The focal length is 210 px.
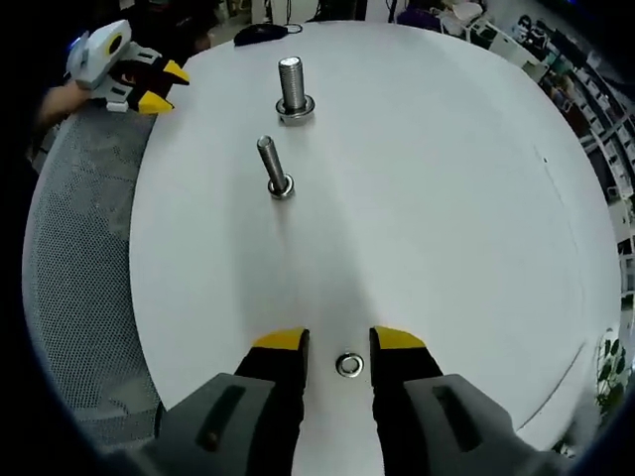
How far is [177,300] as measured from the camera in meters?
0.137

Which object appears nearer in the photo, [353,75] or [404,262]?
[404,262]

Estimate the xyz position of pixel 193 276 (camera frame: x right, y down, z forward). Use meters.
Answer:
(-0.111, 0.032, 0.144)

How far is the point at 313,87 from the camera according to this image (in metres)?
0.205

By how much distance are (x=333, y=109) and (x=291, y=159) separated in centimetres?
7.9

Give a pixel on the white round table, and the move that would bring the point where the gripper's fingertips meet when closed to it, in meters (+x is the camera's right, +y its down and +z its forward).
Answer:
(446,198), offset (0.095, -0.090, 0.039)

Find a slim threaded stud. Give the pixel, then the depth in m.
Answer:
[274,166], 0.123 m

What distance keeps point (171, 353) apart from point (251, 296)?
4.11 inches

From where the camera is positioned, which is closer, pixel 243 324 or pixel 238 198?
pixel 243 324

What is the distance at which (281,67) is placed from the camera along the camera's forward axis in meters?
0.123

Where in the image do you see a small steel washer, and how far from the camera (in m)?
(348, 365), 0.130 m

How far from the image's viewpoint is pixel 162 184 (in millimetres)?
167

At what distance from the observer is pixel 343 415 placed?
0.384ft

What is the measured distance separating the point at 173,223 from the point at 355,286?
17.2 centimetres

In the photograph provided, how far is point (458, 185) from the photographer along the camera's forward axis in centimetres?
17.1

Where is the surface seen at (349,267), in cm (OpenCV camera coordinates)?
(1.5, 2.2, 14.9)

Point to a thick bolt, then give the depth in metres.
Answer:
[291, 89], 0.145 metres

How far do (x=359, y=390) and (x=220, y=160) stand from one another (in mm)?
234

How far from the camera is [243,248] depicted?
15.1 cm

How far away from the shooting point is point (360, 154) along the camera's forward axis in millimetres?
176
